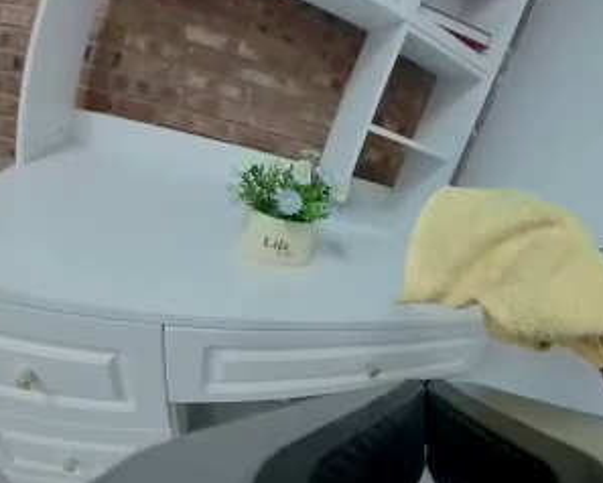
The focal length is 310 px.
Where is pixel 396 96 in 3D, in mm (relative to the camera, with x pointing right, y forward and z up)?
(296, 948, 500)

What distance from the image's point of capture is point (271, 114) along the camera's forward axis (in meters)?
0.925

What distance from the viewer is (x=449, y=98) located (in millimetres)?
780

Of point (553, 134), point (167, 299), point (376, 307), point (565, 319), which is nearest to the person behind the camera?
point (565, 319)

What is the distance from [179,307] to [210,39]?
754 mm

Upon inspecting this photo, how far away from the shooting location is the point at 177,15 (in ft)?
2.474

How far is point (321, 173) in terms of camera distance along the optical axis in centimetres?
46.5

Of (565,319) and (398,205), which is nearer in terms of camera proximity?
(565,319)

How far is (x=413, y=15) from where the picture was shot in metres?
0.560

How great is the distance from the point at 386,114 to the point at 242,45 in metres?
0.501

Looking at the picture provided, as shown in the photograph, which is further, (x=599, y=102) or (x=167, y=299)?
(x=599, y=102)

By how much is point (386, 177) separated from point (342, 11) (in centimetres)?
57.8

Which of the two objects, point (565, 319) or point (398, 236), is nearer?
point (565, 319)

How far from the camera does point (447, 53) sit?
0.611 m

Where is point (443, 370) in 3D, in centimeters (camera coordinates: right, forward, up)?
(28.7, 58.3, -28.6)

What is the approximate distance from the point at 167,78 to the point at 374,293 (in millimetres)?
802

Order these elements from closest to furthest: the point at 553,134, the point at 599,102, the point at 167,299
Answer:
the point at 167,299 → the point at 599,102 → the point at 553,134

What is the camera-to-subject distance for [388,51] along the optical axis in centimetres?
62.0

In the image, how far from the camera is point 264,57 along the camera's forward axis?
2.765 feet

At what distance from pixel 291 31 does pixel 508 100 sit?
0.813m

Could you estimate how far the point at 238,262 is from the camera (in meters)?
0.511

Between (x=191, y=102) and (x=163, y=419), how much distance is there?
77.6 cm

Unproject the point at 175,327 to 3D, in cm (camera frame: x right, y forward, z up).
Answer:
(-15.6, 38.6, -10.2)
